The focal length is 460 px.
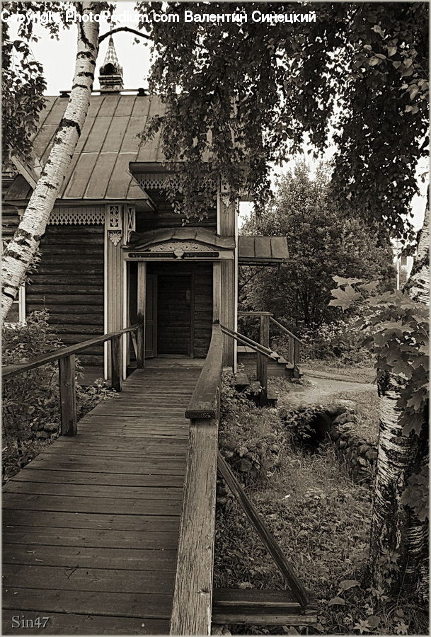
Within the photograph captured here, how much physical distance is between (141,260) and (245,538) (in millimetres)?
5488

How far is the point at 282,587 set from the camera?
3.64m

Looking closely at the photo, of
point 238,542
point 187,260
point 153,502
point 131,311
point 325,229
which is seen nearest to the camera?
point 153,502

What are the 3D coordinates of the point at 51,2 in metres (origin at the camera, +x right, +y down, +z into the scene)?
(-1.70, -3.27, 4.75)

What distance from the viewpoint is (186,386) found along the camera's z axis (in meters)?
7.38

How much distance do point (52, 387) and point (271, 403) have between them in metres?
4.12

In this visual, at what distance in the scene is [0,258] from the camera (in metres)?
3.65

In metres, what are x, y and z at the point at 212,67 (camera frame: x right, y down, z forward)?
(-0.03, -2.61, 4.78)

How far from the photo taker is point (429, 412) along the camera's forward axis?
2.73 m

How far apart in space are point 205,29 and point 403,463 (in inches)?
175

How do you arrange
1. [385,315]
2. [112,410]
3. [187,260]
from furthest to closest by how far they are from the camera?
[187,260] > [112,410] > [385,315]

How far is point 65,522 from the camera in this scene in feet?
10.4

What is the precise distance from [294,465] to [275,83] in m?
5.00

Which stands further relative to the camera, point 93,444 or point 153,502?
point 93,444

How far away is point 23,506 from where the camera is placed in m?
3.36

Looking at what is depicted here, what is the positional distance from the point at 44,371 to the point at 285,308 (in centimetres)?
1368

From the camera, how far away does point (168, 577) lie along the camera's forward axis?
2619 mm

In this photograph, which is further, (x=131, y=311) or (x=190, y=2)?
(x=131, y=311)

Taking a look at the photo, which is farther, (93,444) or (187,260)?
(187,260)

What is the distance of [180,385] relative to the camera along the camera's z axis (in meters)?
7.43

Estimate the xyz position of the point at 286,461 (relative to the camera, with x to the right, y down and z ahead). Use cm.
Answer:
(103, 208, 666)

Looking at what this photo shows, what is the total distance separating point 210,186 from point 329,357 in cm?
1172

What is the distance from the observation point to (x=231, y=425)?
7.18 metres
